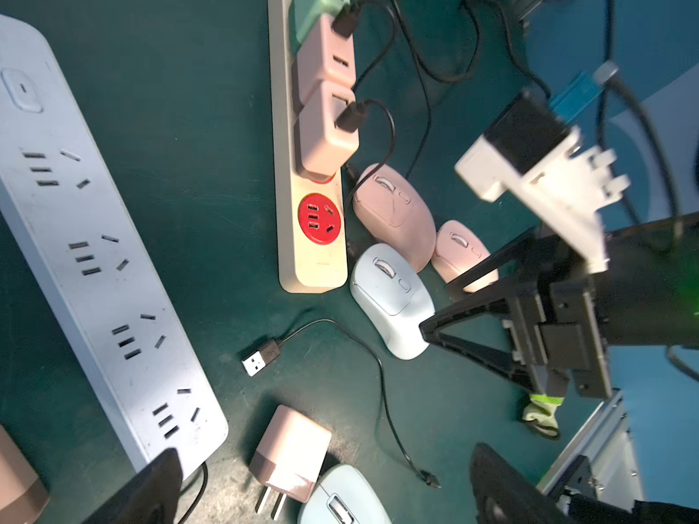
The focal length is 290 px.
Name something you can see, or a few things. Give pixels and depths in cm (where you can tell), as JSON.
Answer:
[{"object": "thin cable", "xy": [392, 136]}, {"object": "white power strip", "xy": [70, 254], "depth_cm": 12.7}, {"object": "loose pink charger", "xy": [292, 449], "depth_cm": 17.7}]

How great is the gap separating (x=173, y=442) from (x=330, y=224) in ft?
0.517

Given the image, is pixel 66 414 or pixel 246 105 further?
pixel 246 105

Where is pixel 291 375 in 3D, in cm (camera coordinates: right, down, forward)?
(-4.4, 8.0, 21.2)

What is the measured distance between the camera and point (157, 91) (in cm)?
19.2

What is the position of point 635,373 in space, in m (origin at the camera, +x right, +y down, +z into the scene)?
(0.509, 0.188, 0.558)

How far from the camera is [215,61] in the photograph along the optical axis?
220 millimetres

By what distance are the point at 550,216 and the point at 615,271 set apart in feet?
0.181

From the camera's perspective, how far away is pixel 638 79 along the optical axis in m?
0.516

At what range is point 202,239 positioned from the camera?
0.192m

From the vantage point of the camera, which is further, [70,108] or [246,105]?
[246,105]

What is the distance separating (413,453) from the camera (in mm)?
267

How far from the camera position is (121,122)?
0.177 meters

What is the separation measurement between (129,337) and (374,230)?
7.93 inches

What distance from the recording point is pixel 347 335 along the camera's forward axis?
0.809 ft

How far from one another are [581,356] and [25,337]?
28.4 centimetres

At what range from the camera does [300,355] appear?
8.65 inches

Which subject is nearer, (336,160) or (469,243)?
(336,160)
